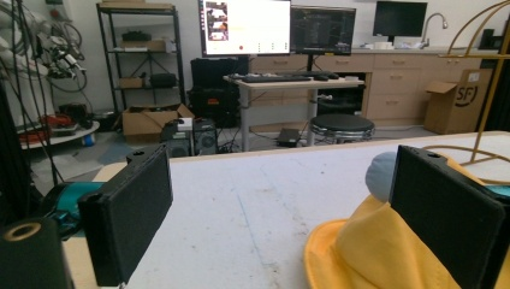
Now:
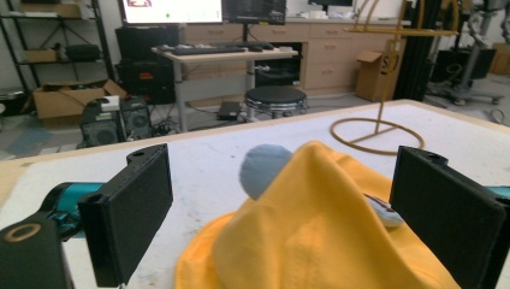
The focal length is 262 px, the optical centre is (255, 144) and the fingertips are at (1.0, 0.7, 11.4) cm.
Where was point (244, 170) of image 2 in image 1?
[372, 173]
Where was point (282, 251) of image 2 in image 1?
[418, 247]
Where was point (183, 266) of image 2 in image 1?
[310, 256]
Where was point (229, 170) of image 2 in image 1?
[321, 183]
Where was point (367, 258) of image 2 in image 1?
out of view
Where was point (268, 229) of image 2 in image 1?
[403, 225]
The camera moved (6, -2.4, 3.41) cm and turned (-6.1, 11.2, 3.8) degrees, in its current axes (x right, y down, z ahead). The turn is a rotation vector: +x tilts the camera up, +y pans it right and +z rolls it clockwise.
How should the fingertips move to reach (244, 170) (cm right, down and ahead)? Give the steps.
Match in image 1: (372, 173)
Lens distortion: small
Without the rotation = (372, 173) rotated by (6.1, -11.2, -3.8) degrees = (315, 138)
Parallax in x = 315 − 244 = 71 px
Pixels from centre = 315 − 255 = 60 px
Depth = (focal length × move right − pixels from centre × move ahead) / parallax = (262 × 6 − 60 × 3.41) / 71 = (1572 − 204.6) / 71 = 1367.4 / 71 = 19.3 cm
Right of the camera = (x − centre x) × depth / focal length = (244 − 255) × 19.3 / 262 = -0.8 cm
Down from the camera = (y − centre y) × depth / focal length = (170 − 144) × 19.3 / 262 = 1.9 cm
From the fingertips = (right, down, depth) − fingertips = (-0.8, 1.9, 19.3) − (1.0, 0.7, 11.4) = (-1.8, 1.2, 7.9) cm
Would the fingertips close on that exact spot? no
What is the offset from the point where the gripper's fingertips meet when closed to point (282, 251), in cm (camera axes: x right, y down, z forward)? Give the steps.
Match in image 1: (418, 247)
Lens distortion: small
Without the rotation = (418, 247) rotated by (6.1, -11.2, -3.8) degrees = (355, 200)
Parallax in x = 355 − 282 = 73 px
Pixels from centre = 355 − 255 = 100 px
Depth = (focal length × move right − pixels from centre × move ahead) / parallax = (262 × 6 − 100 × 3.41) / 73 = (1572 − 341) / 73 = 1231 / 73 = 16.9 cm
Right of the camera = (x − centre x) × depth / focal length = (282 − 255) × 16.9 / 262 = 1.7 cm
Down from the camera = (y − centre y) × depth / focal length = (251 − 144) × 16.9 / 262 = 6.9 cm
From the fingertips = (right, down, depth) − fingertips = (1.7, 6.9, 16.9) − (1.0, 0.7, 11.4) = (0.7, 6.2, 5.5) cm
Would the fingertips close on that exact spot? no
